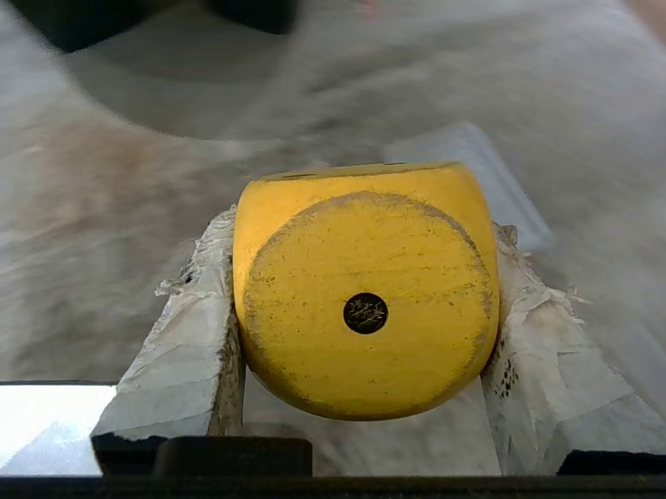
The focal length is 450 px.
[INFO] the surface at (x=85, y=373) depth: 0.683 meters
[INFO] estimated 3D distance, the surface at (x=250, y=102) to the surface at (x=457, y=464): 0.730 meters
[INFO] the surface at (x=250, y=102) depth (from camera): 0.886 meters
